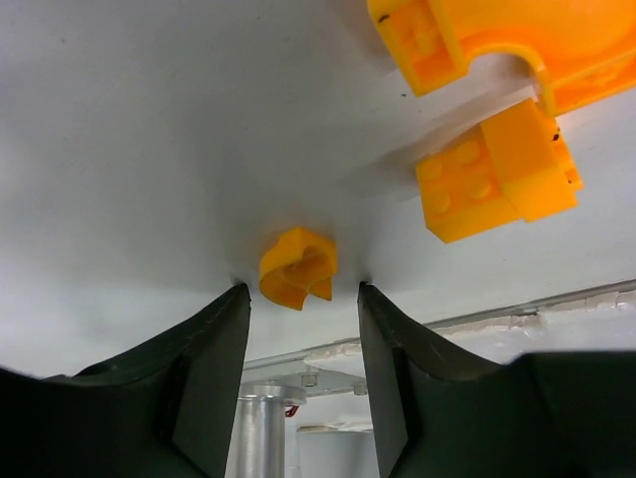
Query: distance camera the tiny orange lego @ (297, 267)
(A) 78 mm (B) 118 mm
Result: B
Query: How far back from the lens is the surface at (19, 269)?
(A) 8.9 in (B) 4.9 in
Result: B
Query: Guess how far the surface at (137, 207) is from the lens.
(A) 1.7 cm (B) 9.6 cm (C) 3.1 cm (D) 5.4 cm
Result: B
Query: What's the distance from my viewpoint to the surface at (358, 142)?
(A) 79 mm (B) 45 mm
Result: A
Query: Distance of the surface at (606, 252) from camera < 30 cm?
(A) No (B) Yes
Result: B
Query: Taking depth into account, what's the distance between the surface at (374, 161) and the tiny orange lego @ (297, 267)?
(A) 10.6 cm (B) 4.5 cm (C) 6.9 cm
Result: B
